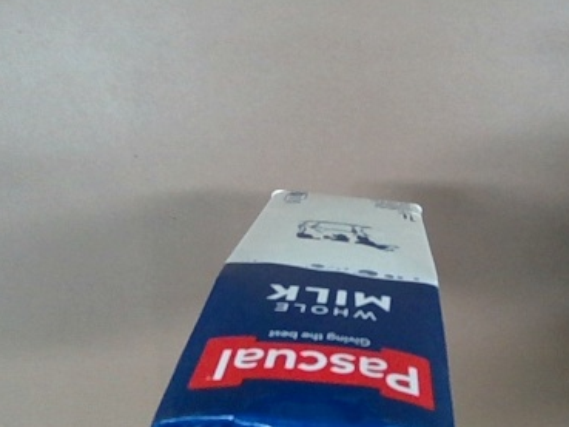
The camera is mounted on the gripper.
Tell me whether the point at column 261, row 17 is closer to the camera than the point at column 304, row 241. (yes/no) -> No.
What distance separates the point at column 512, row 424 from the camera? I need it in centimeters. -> That's 46.4 centimetres.
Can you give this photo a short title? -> Upside-Down Pascual Whole Milk
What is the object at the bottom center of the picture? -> A carton of milk
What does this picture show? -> A blue and white Pascual whole milk carton with a red logo appears upside down against a plain beige-brown surface.
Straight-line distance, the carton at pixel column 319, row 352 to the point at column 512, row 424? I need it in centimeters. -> Estimated: 39.0 centimetres.
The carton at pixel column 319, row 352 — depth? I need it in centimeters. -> The camera is 14.7 centimetres from the carton at pixel column 319, row 352.
